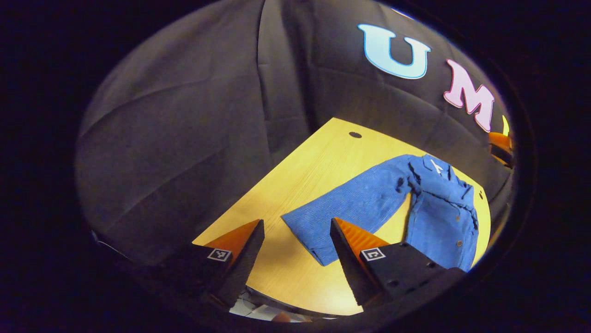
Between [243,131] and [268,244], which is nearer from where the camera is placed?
[268,244]

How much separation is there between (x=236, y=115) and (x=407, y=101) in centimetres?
76.5

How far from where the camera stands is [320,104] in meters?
0.680

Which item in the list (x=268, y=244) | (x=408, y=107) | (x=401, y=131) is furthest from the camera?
(x=401, y=131)

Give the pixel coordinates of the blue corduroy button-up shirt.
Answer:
(434,207)

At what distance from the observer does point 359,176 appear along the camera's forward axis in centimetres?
35.3

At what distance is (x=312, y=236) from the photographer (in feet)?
0.775

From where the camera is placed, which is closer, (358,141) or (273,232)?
(273,232)

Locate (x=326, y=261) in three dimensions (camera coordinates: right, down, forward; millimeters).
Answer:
(52, 169, 196)

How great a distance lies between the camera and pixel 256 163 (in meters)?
0.802

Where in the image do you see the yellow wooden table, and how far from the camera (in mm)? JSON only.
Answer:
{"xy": [318, 161], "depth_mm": 411}

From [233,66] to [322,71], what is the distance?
0.403 m

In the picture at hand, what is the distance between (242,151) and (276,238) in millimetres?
575

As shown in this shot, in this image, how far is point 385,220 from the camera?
9.93 inches

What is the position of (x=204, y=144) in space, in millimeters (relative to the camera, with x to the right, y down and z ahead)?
(-379, -127, 525)

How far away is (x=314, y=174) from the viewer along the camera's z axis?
36.8 cm

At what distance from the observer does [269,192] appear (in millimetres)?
317

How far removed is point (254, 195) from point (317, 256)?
0.192m

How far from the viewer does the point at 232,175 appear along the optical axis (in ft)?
2.312
